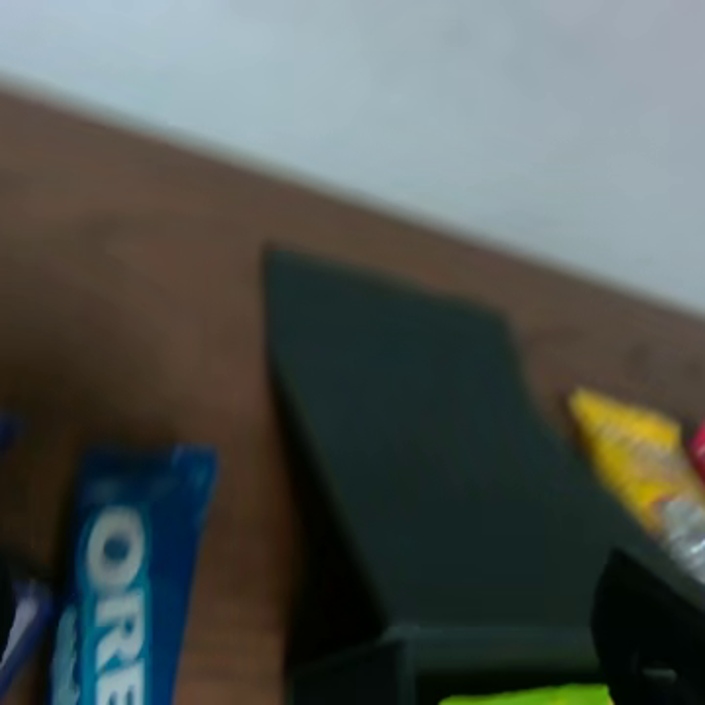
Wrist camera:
Euclidean distance to the blue pack at pixel x=143, y=490 from fingertips: 15.5 centimeters
